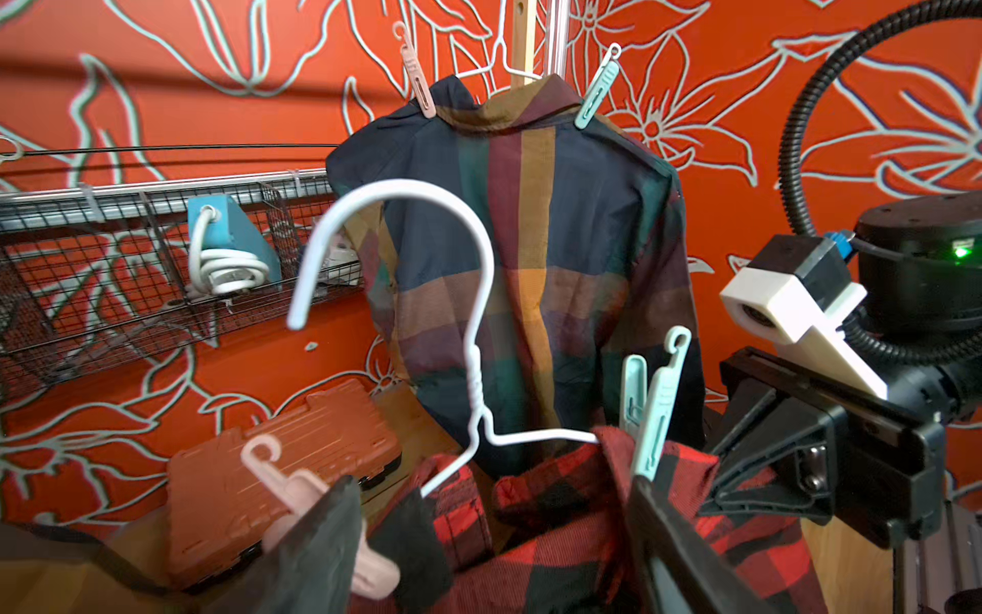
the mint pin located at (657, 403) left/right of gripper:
Right.
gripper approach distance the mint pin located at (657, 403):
59 mm.
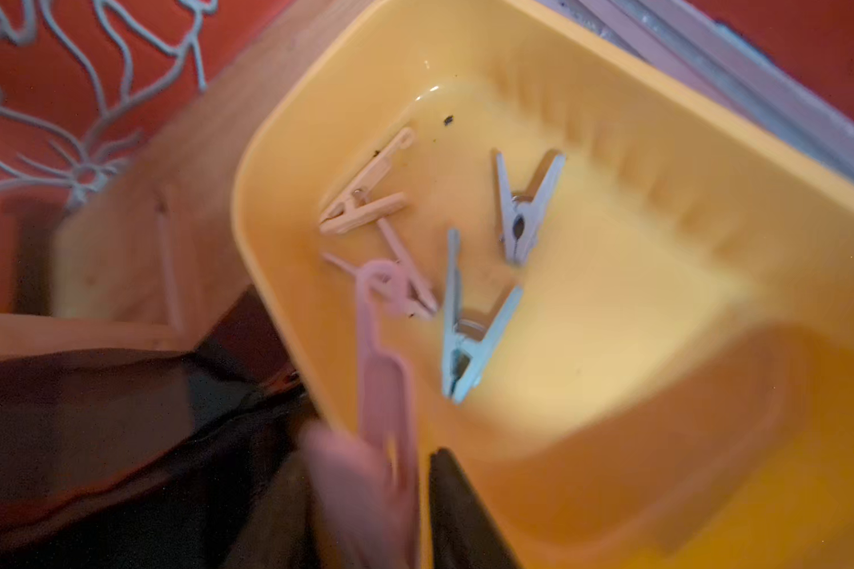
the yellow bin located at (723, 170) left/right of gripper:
Right.
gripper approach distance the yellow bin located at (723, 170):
62 mm.
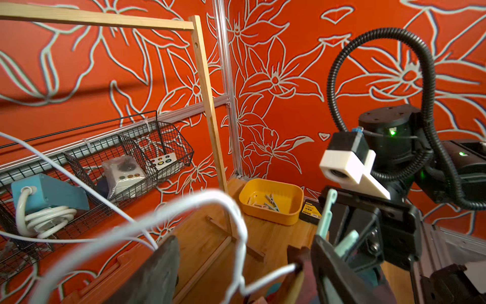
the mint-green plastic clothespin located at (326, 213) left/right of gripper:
Right.
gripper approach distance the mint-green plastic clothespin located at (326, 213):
73 mm.
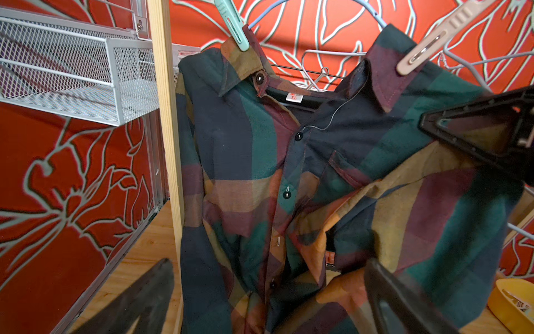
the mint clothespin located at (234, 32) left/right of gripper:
Left.
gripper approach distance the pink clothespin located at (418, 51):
119 mm.
